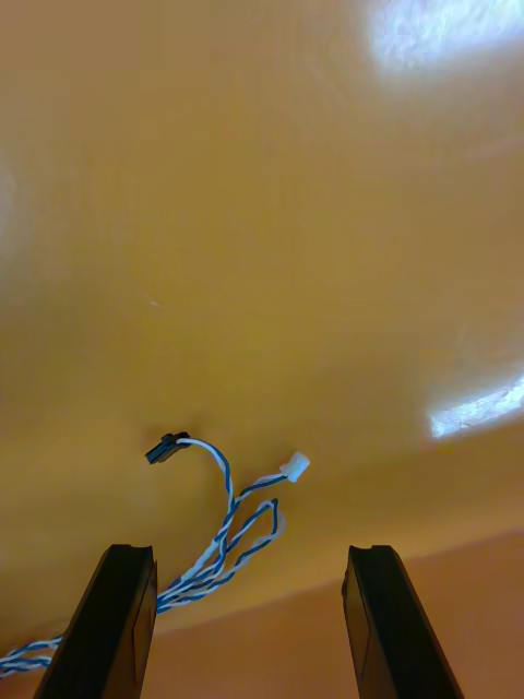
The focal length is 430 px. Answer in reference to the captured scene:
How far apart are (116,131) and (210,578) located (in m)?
0.141

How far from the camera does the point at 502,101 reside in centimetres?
10.4

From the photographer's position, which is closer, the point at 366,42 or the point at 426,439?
the point at 366,42

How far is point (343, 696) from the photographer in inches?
5.37

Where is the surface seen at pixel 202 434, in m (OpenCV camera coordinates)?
(-0.015, 0.026, 0.132)

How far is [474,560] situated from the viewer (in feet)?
0.521

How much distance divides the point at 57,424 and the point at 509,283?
137 millimetres

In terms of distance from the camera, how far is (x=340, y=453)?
0.139 meters

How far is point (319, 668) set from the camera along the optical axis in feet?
0.470

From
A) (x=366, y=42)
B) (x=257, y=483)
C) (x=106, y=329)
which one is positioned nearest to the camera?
(x=366, y=42)

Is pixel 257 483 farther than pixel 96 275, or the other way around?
pixel 257 483

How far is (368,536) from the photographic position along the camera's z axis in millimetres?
154

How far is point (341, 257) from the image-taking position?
0.115 metres

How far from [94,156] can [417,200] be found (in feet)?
0.267

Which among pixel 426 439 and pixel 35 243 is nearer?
pixel 35 243

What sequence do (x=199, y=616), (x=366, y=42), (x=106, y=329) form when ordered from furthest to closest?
(x=199, y=616) → (x=106, y=329) → (x=366, y=42)

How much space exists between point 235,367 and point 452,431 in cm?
7.5

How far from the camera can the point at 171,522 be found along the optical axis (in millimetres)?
144

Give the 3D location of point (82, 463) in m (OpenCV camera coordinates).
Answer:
(-0.053, 0.035, 0.133)

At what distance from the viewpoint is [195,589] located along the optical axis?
0.152 m

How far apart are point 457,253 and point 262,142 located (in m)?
0.061

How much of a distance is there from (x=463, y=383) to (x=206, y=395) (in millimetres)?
79

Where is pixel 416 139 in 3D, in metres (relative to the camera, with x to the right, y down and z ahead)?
(0.041, -0.052, 0.106)
